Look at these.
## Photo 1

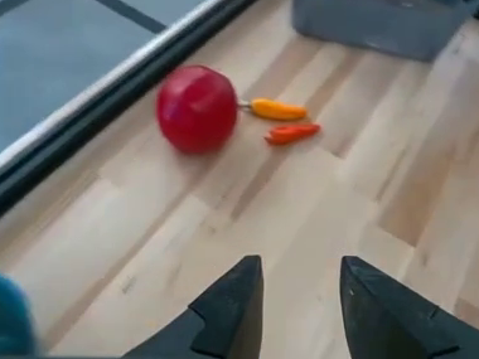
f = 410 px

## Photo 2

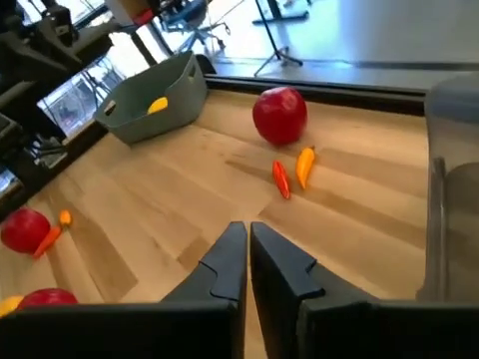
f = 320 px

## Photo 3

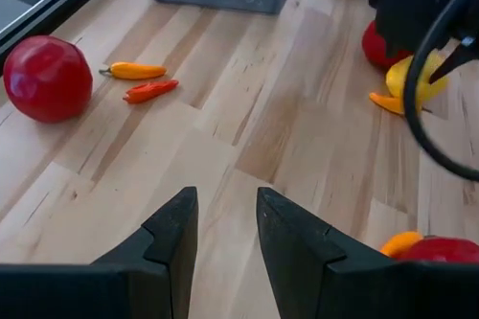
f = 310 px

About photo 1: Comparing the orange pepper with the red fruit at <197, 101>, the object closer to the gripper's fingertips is the red fruit.
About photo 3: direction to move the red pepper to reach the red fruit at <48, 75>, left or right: left
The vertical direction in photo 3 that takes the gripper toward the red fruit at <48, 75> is up.
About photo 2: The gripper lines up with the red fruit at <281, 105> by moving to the right.
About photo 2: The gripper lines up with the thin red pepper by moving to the right.
